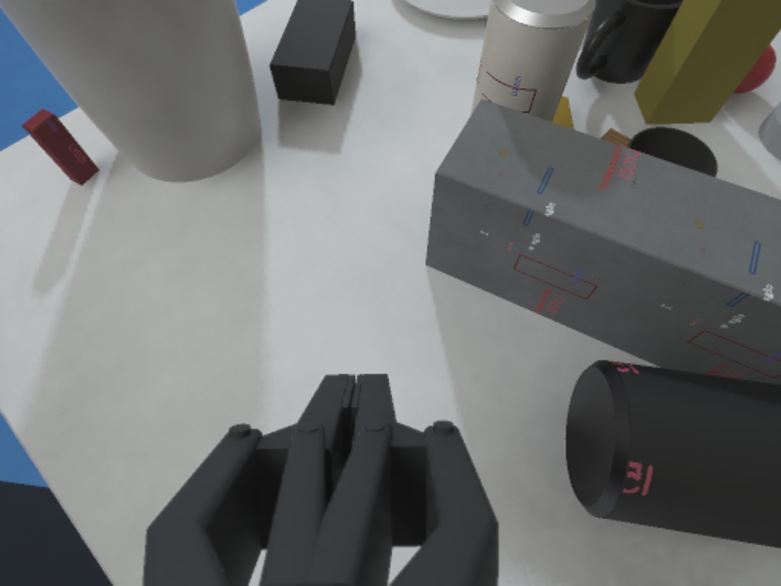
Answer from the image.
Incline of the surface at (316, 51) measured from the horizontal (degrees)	0
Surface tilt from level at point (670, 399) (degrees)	19
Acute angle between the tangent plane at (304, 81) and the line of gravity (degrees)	0
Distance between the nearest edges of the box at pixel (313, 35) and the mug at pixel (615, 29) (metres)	0.188
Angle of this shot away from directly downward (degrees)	28
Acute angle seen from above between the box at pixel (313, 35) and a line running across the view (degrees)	81
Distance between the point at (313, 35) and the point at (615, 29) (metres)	0.238
